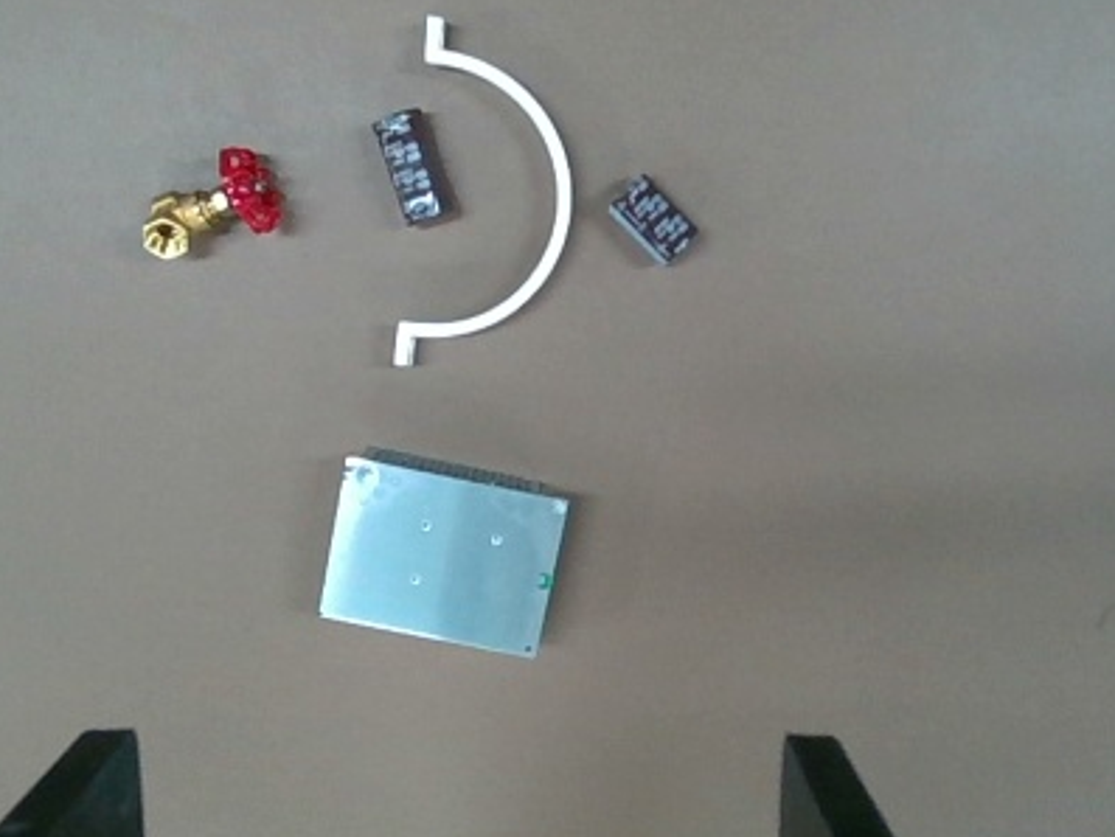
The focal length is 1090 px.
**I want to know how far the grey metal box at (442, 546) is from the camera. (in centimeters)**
It's 63.3 cm away.

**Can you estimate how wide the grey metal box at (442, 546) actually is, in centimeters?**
Somewhere near 13.0 cm.

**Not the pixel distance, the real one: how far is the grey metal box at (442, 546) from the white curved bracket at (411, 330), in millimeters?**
That's roughly 126 mm.

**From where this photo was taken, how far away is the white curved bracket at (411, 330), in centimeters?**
The white curved bracket at (411, 330) sits about 62.8 cm away.

